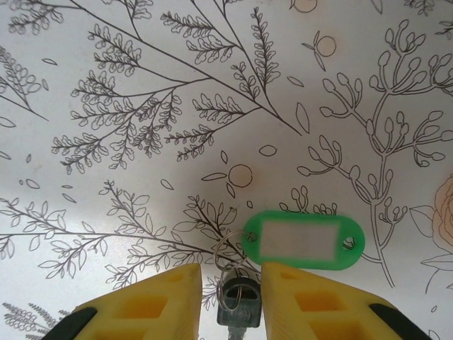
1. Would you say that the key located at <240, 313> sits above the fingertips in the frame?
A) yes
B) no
B) no
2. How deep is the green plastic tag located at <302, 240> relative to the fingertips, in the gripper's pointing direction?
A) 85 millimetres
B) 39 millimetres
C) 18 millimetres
C) 18 millimetres
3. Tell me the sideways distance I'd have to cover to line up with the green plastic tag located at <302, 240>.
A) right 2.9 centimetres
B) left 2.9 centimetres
A) right 2.9 centimetres
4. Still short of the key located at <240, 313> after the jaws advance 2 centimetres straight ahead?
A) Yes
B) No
B) No
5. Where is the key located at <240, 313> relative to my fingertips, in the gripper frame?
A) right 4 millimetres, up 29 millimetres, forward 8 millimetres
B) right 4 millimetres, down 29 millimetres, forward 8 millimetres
B) right 4 millimetres, down 29 millimetres, forward 8 millimetres
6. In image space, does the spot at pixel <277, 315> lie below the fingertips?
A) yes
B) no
A) yes
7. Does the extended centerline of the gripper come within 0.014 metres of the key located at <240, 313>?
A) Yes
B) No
B) No
